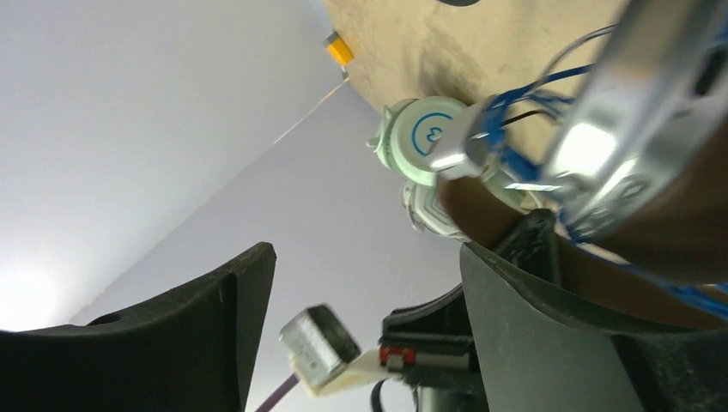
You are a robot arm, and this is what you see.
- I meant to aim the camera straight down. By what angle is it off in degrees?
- 88°
